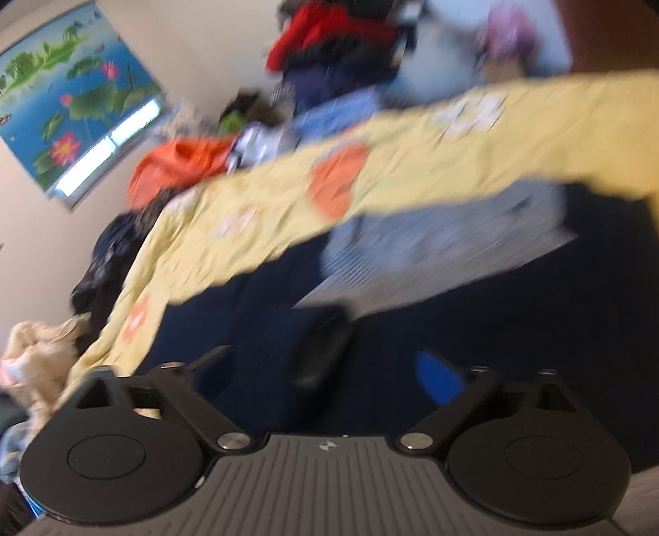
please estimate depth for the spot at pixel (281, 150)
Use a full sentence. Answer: The range from the camera to the spot at pixel (281, 150) is 66.1 cm.
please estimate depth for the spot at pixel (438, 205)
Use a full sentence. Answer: The range from the camera to the spot at pixel (438, 205) is 26.2 cm.
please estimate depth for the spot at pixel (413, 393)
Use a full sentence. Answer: The range from the camera to the spot at pixel (413, 393) is 15.7 cm.
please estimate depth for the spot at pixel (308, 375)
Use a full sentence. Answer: The range from the camera to the spot at pixel (308, 375) is 19.2 cm.
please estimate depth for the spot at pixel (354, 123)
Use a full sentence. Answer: The range from the camera to the spot at pixel (354, 123) is 57.3 cm.
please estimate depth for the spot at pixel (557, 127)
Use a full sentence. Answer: The range from the camera to the spot at pixel (557, 127) is 23.6 cm.
